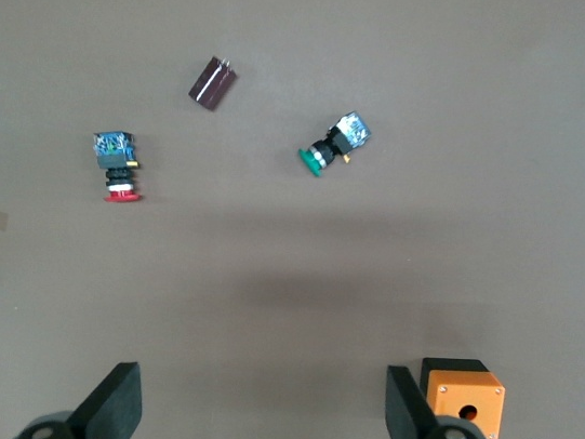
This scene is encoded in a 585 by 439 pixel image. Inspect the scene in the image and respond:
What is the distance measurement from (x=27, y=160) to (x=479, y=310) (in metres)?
0.581

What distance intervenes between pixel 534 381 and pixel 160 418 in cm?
49.2

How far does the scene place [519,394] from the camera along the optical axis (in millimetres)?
537

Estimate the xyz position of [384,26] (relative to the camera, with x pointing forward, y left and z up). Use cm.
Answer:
(46.4, -10.2, 21.5)

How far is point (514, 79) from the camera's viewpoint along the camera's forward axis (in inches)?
18.53

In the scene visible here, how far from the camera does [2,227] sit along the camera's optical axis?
51.3 cm

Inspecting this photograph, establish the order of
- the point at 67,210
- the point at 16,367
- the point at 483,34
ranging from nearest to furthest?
1. the point at 483,34
2. the point at 67,210
3. the point at 16,367

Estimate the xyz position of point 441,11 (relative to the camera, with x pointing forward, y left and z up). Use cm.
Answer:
(46.0, -16.5, 23.0)

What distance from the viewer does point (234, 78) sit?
470mm

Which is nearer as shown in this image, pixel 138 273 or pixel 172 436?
pixel 138 273

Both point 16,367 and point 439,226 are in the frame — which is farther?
point 16,367

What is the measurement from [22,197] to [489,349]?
61.1 cm

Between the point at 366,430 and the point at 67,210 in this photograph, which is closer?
the point at 67,210

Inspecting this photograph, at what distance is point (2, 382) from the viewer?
0.547 metres

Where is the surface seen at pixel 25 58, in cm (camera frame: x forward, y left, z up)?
(47.9, 30.7, 18.5)

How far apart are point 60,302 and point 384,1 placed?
1.738 ft

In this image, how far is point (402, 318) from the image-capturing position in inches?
20.55

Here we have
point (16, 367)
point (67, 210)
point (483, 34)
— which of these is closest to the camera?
point (483, 34)

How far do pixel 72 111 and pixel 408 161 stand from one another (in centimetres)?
39.6

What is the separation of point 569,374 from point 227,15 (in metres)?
0.609

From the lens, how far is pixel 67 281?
52.3cm

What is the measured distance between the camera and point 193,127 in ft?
1.602

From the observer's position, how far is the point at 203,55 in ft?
1.555
